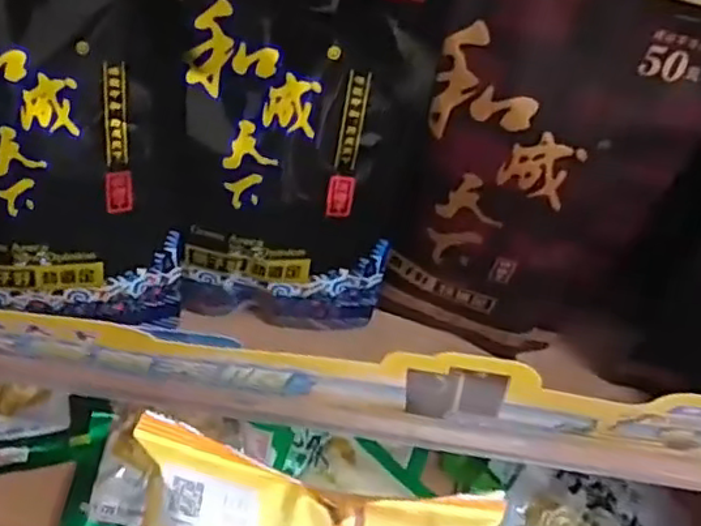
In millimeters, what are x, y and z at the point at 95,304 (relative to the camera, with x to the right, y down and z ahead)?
(-130, 22, 371)

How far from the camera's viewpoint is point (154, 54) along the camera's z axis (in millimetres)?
318

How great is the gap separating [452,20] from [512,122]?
52 millimetres

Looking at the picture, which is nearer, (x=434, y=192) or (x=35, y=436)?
(x=434, y=192)

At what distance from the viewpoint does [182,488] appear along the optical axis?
11.34 inches

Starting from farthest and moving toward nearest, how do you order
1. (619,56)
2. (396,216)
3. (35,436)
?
1. (35,436)
2. (396,216)
3. (619,56)

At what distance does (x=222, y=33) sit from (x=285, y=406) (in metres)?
0.189

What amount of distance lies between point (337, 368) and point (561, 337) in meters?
0.148

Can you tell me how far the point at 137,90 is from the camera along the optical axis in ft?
1.066

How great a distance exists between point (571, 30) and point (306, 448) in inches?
20.33

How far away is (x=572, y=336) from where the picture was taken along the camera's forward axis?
426 millimetres

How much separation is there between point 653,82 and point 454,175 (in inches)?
3.52

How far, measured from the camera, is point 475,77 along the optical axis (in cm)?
32.4

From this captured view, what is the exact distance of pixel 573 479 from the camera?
0.752 meters

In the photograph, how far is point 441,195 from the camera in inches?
14.54

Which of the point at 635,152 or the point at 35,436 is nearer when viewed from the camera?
the point at 635,152

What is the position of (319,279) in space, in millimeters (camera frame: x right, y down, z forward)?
(-17, 8, 394)

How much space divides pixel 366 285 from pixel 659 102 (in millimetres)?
162

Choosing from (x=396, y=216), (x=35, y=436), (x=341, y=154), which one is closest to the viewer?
(x=341, y=154)

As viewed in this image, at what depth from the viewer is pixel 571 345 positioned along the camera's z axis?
17.02 inches

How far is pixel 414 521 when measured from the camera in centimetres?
33.6

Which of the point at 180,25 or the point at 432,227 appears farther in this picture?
the point at 432,227

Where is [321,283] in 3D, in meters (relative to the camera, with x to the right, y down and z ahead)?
(-0.016, 0.010, 0.396)
